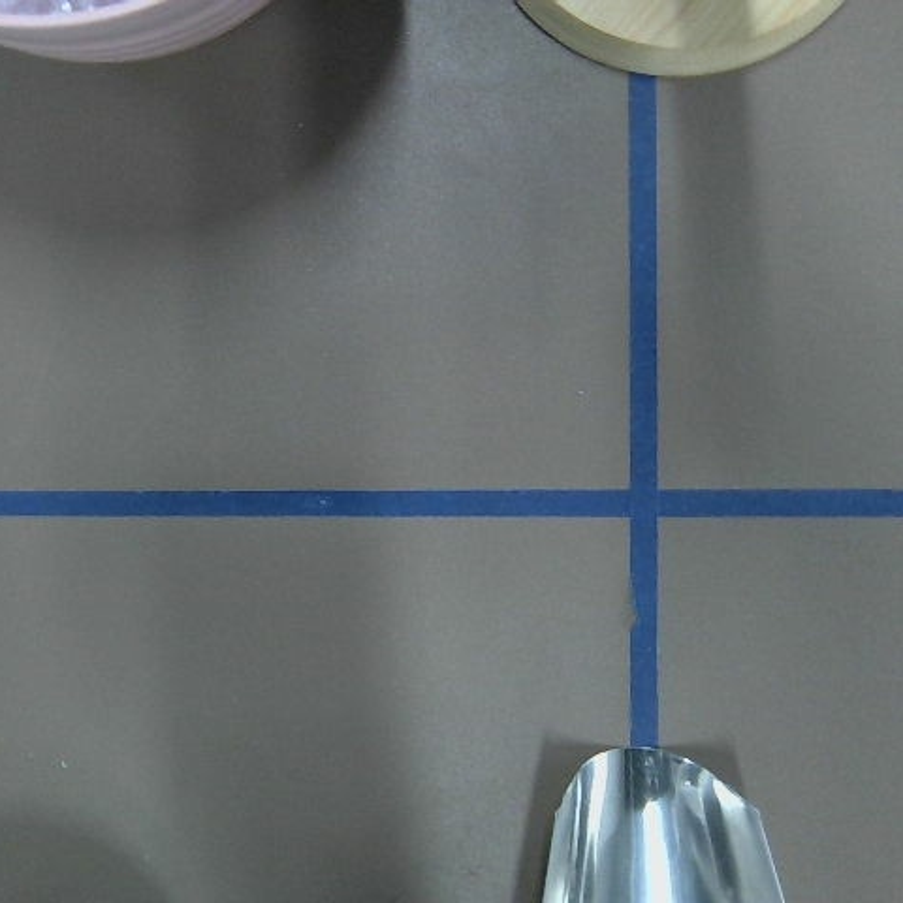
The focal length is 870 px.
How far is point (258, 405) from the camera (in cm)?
33.3
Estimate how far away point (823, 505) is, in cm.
31.5
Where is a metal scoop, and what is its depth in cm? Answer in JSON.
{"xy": [648, 828], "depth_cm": 30.7}
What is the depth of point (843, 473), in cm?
31.5
